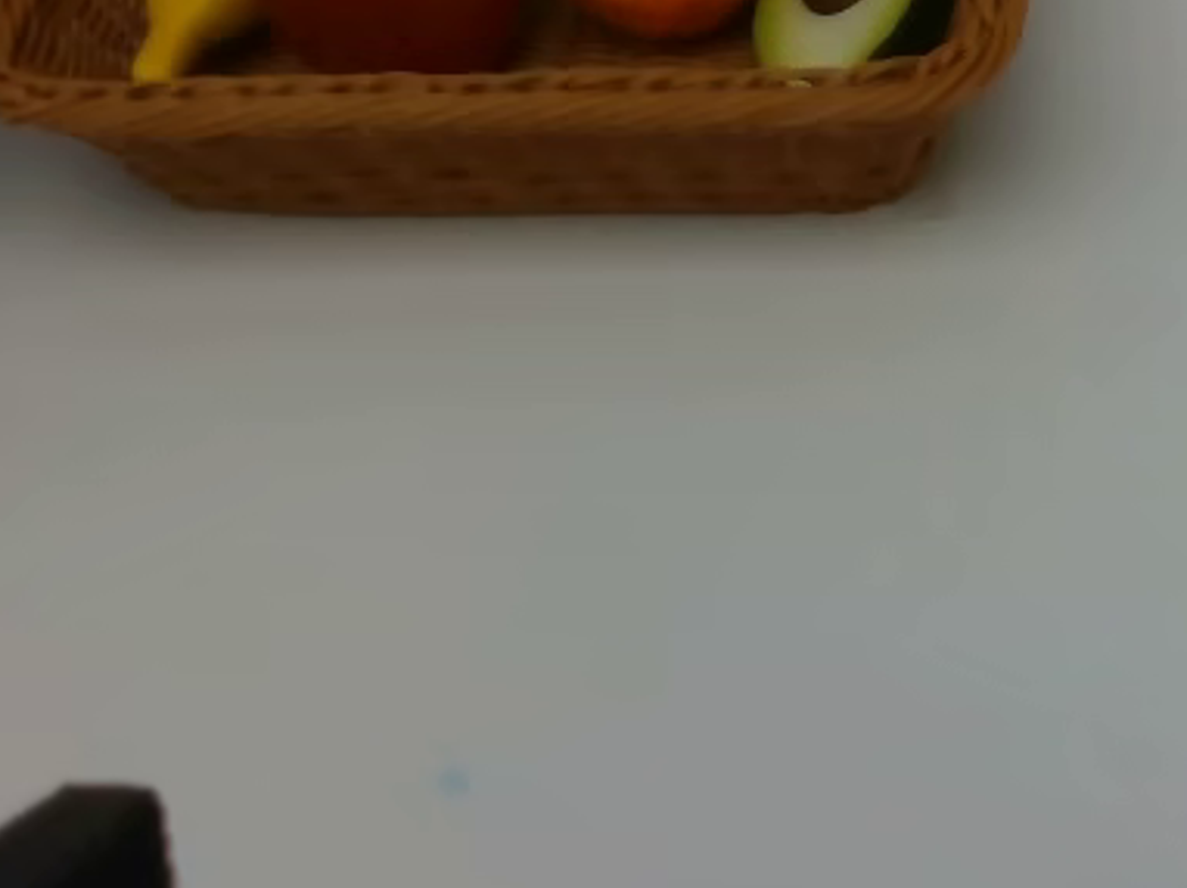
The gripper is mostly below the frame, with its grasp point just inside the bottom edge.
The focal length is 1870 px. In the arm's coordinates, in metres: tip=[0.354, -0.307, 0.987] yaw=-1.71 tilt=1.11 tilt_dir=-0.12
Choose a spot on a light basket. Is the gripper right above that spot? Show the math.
Light basket: pixel (498, 141)
Going straight down, the gripper lands: below the picture
Offset right in the picture ≈ -0.113 m
Offset up in the picture ≈ 0.336 m
Picture right, in the arm's axes = (cos(yaw), sin(yaw)) = (cos(-1.71), sin(-1.71)) = (-0.139, -0.990)
Picture up, in the arm's axes = (-sin(yaw), cos(yaw)) = (0.990, -0.139)
Move = offset right × picture right + offset up × picture up = -0.113 × (-0.139, -0.990) + 0.336 × (0.990, -0.139) = (0.348, 0.065) m
New position = tip + move = (0.354, -0.307) + (0.348, 0.065) = (0.702, -0.242) m
Distance to move = √(0.348² + 0.065²) = 0.354 m
Lined up (within 0.02 m)? 0.354 ≥ 0.02, so no
